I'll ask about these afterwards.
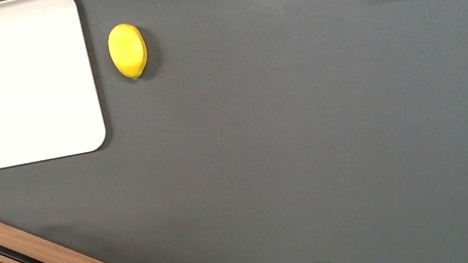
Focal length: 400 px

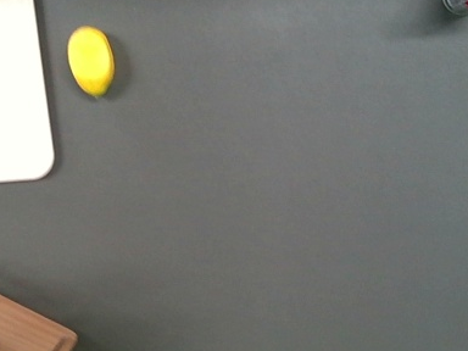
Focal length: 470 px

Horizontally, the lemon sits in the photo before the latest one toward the left.
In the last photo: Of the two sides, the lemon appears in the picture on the left.
